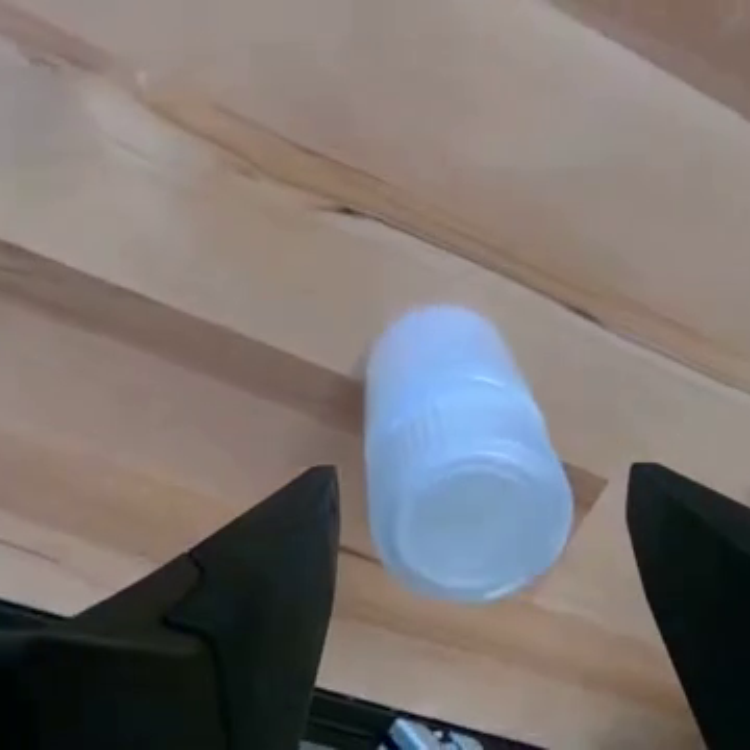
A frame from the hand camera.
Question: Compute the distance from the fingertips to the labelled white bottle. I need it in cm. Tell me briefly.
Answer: Roughly 0.9 centimeters.

